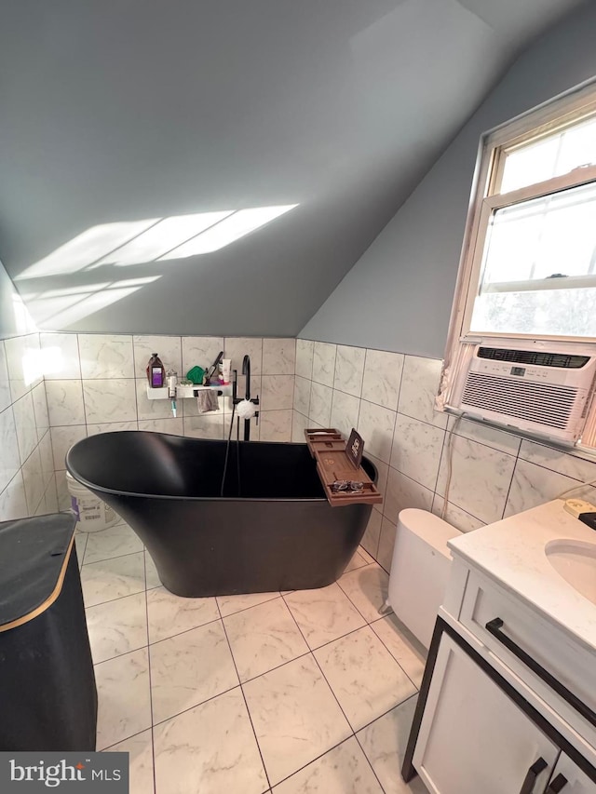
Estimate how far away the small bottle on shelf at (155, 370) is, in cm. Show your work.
Opposite edges: (153, 353), (158, 388)
Actual size ≈ 25.9 cm
Size in the image = √((158 − 153)² + (388 − 353)²) = 35 px
Focal length ≈ 320 px
Depth = focal length × actual size ÷ size in the image = 320 × 25.9 ÷ 35 = 236.8 cm
